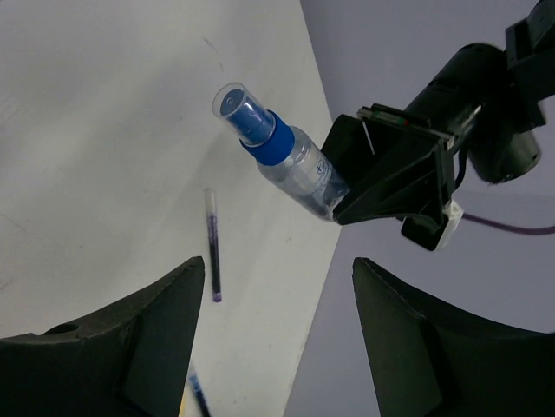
the purple pen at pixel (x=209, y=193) side relative to gripper (left/right):
left
